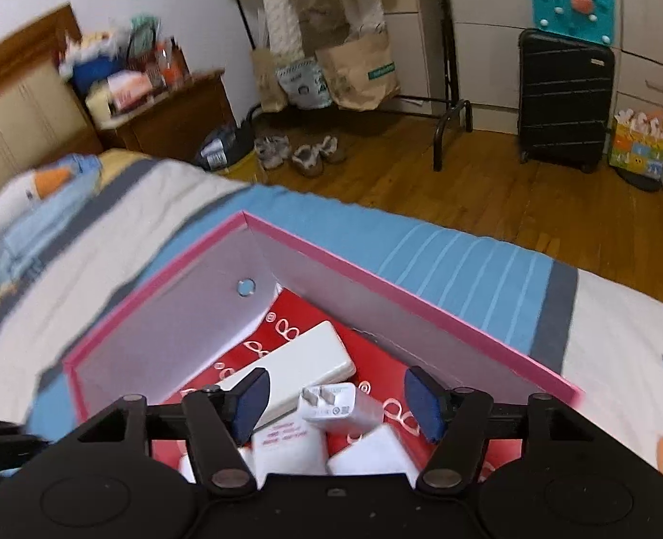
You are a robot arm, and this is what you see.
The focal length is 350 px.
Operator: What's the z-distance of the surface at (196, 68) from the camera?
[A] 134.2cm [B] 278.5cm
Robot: A
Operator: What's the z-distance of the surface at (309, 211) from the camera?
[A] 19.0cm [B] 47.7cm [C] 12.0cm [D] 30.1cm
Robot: B
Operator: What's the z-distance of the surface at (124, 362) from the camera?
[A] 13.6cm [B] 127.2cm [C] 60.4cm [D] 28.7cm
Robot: D
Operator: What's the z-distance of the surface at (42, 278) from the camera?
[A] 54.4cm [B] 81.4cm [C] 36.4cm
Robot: A
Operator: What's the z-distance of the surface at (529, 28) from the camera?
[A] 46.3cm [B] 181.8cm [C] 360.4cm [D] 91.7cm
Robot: D
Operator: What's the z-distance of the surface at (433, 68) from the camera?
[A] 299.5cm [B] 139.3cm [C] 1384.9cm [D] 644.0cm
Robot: B
